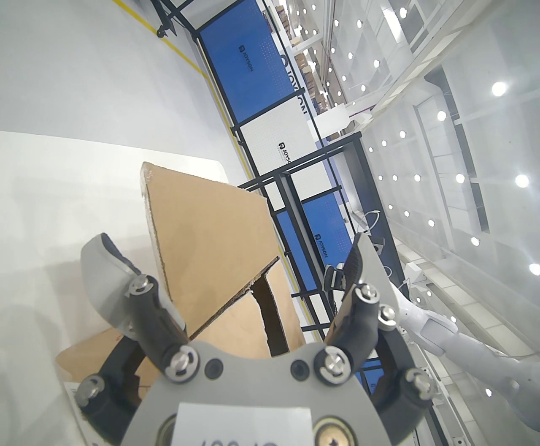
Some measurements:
[request] The surface at (322, 216) — depth?
(A) 2.97 m (B) 6.51 m
[reply] (A)
[request] The surface at (208, 36) — depth?
(A) 4.21 m (B) 2.82 m (C) 1.89 m (D) 1.26 m
[reply] (B)
[request] The surface at (404, 26) — depth?
(A) 3.34 m (B) 6.41 m (C) 1.74 m (D) 0.91 m
[reply] (A)
